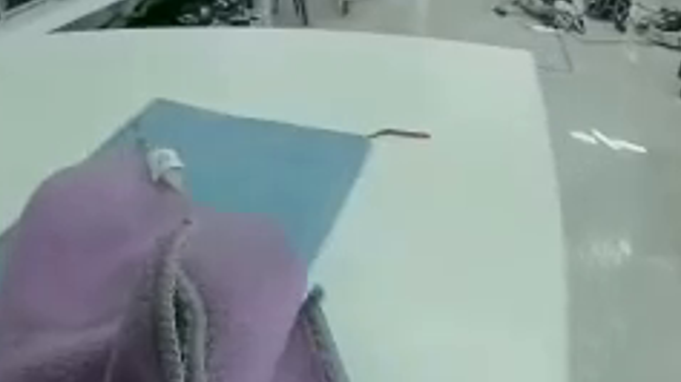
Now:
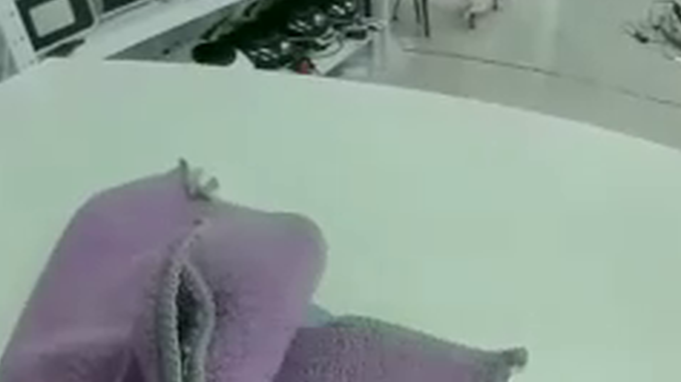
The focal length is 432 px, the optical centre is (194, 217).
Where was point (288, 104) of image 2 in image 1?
[176, 41]
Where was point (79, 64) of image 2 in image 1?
[5, 46]
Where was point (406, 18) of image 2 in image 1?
[285, 8]
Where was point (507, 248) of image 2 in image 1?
[302, 84]
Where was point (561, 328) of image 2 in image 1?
[330, 107]
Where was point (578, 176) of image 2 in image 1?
[352, 53]
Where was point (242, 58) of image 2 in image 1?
hidden
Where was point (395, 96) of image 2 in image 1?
[244, 29]
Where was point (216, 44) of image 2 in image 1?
hidden
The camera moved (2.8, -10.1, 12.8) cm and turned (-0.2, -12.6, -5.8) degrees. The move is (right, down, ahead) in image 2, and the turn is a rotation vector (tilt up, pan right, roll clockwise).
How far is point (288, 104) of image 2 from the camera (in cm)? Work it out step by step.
In image 1: (176, 41)
Lens distortion: too large to triangulate
Depth by eye: about 28.5 cm
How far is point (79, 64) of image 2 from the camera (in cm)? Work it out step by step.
In image 1: (5, 46)
Lens distortion: too large to triangulate
Depth by eye: about 53.2 cm
